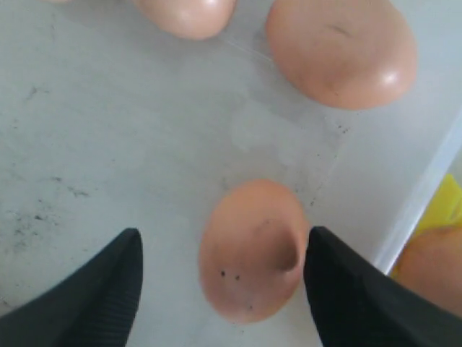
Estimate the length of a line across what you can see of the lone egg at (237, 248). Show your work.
Physical size ≈ 3.6 cm
Edges: (200, 243), (304, 258)
Size in the image = sqrt((304 - 200)^2 + (258 - 243)^2) = 105 px
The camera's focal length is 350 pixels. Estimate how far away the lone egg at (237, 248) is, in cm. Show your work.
Depth = focal length * physical size / size in the image = 350 * 3.6 / 105 = 12.0 cm
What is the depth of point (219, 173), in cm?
16.0
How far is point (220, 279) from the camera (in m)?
0.117
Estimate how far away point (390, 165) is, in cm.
16.3
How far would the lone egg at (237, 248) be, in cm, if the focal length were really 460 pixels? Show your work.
Depth = focal length * physical size / size in the image = 460 * 3.6 / 105 = 15.8 cm
